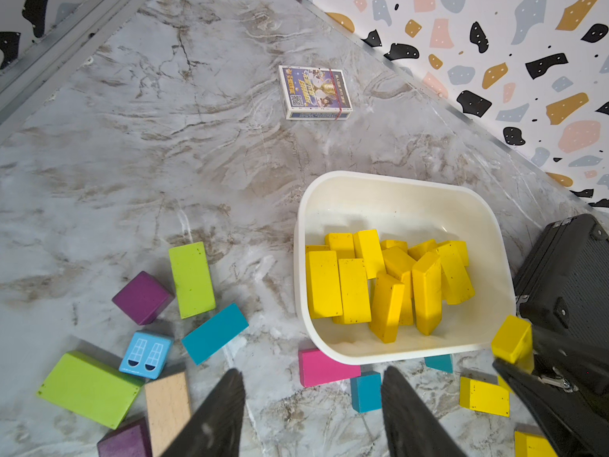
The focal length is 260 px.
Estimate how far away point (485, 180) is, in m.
0.41
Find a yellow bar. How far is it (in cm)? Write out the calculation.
Pixel: (390, 289)
Endpoints: (380, 339), (391, 276)
Apparent size = √((391 - 380)² + (339 - 276)²) = 64 px
True size ≈ 6.0 cm
Depth = focal length · true size / apparent size = 260 · 6.0 / 64 = 24.4 cm
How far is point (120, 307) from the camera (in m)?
0.20
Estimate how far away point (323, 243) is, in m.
0.29
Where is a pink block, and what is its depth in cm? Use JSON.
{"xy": [322, 369], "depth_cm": 25.2}
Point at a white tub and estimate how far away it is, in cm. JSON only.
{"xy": [413, 211], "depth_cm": 33.2}
